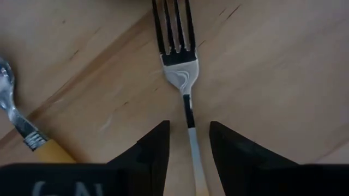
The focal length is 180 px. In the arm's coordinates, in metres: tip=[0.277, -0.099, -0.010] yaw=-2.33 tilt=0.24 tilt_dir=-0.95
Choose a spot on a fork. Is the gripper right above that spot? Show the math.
Fork: at (183, 71)
Where the gripper would land: (192, 130)
Offset right in the image ≈ -0.006 m
Offset up in the image ≈ 0.037 m
Image right, in the arm's axes = (cos(yaw), sin(yaw)) = (cos(-2.33), sin(-2.33)) = (-0.688, -0.725)
Image up, in the arm's axes = (-sin(yaw), cos(yaw)) = (0.725, -0.688)
Move = offset right × image right + offset up × image up = -0.006 × (-0.688, -0.725) + 0.037 × (0.725, -0.688) = (0.031, -0.021) m
Goal = tip + move = (0.277, -0.099) + (0.031, -0.021) = (0.308, -0.120) m
Length of the move = √(0.031² + (-0.021)²) = 0.037 m
Lined up (within 0.02 m)? 0.037 ≥ 0.02, so no
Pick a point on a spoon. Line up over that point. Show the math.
Spoon: at (21, 128)
Where the gripper would land: (192, 130)
Offset right in the image ≈ -0.104 m
Offset up in the image ≈ 0.002 m
Image right, in the arm's axes = (cos(yaw), sin(yaw)) = (cos(-2.33), sin(-2.33)) = (-0.688, -0.725)
Image up, in the arm's axes = (-sin(yaw), cos(yaw)) = (0.725, -0.688)
Move = offset right × image right + offset up × image up = -0.104 × (-0.688, -0.725) + 0.002 × (0.725, -0.688) = (0.073, 0.074) m
Goal = tip + move = (0.277, -0.099) + (0.073, 0.074) = (0.350, -0.025) m
Length of the move = √(0.073² + 0.074²) = 0.104 m
Lined up to begin with (within 0.02 m)? 0.104 ≥ 0.02, so no
